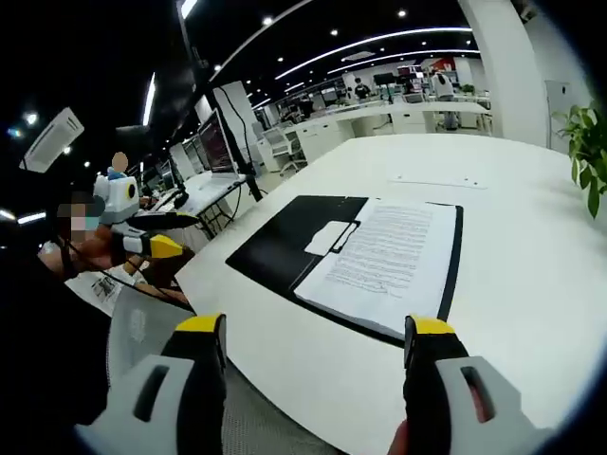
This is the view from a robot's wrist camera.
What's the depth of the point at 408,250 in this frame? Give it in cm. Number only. 30.1
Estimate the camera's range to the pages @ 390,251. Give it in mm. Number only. 315
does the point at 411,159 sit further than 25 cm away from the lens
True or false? true
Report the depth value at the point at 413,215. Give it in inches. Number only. 14.3
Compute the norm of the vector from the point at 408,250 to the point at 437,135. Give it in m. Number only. 0.846
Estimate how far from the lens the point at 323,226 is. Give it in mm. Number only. 460
